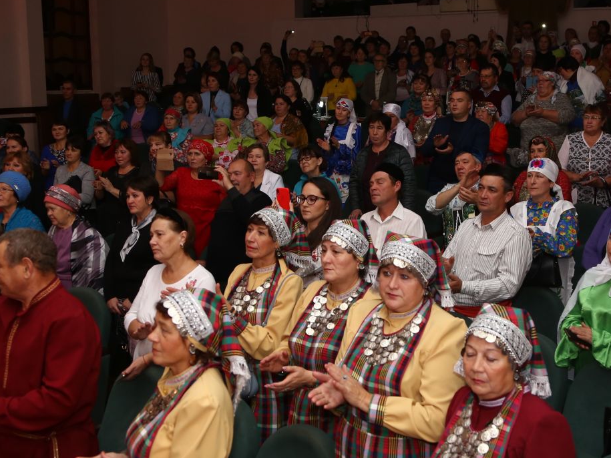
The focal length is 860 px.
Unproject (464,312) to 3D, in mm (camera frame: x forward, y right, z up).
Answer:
(3903, 737, -384)

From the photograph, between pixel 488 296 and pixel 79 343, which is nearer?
pixel 79 343

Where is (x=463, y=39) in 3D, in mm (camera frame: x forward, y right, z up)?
(12786, 2413, 2881)

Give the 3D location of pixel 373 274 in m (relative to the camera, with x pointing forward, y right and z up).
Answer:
(3.72, 0.30, -0.20)

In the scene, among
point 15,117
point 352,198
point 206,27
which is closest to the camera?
point 352,198

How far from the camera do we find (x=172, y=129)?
9128 millimetres

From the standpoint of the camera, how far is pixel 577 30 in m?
13.1

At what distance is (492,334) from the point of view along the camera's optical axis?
2.11m

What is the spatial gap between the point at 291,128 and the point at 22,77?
23.0 ft

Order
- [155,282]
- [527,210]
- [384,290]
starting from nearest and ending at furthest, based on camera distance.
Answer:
[384,290] < [155,282] < [527,210]

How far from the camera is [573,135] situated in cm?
566

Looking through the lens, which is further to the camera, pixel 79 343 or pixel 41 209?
pixel 41 209

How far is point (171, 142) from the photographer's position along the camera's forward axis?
27.7 feet

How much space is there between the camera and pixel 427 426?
7.84 feet

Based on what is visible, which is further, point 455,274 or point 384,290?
point 455,274

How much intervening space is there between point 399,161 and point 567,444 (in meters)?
3.13

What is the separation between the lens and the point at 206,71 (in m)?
12.6

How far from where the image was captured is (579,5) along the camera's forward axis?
1416 cm

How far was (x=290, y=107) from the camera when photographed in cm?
893

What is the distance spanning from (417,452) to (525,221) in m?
2.11

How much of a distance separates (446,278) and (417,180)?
3275 mm

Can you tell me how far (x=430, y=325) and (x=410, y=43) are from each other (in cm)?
1038

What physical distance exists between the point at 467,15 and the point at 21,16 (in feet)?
22.0
